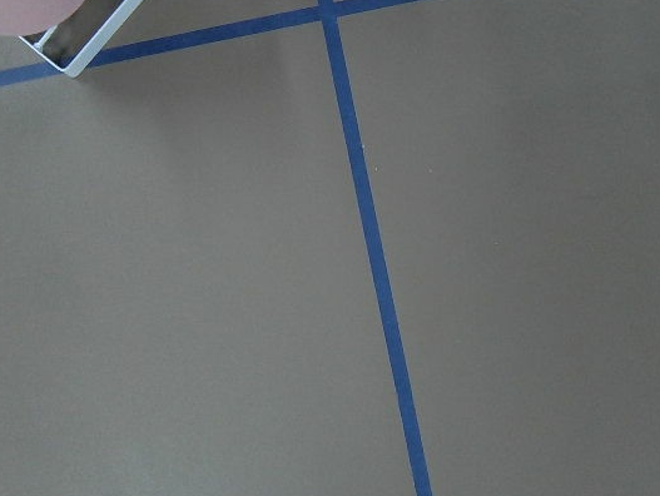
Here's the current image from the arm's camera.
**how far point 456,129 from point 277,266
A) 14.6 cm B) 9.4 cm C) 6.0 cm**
A

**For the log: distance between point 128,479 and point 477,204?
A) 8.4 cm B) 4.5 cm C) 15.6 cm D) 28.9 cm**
D

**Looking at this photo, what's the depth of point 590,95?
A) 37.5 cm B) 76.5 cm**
A

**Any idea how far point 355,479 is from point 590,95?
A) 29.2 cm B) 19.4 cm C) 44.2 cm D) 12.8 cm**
A

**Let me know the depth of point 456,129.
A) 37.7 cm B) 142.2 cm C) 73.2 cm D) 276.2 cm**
A

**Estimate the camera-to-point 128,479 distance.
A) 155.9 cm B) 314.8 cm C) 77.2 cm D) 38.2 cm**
D

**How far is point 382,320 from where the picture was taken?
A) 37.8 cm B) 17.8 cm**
A

